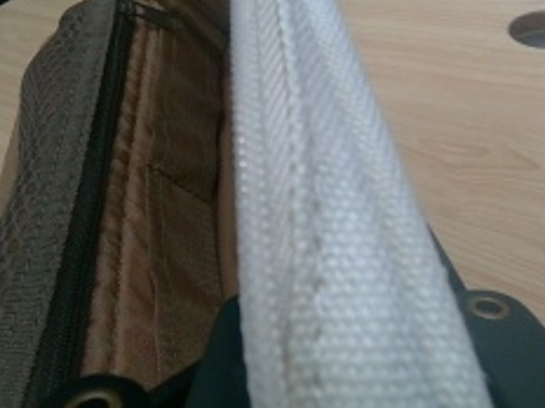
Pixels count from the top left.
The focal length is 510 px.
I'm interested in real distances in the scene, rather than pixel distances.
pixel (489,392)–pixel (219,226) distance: 11.3 cm
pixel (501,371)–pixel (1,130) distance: 40.3 cm
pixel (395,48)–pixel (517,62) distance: 8.1 cm
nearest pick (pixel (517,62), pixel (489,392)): pixel (489,392)
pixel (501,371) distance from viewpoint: 6.2 cm
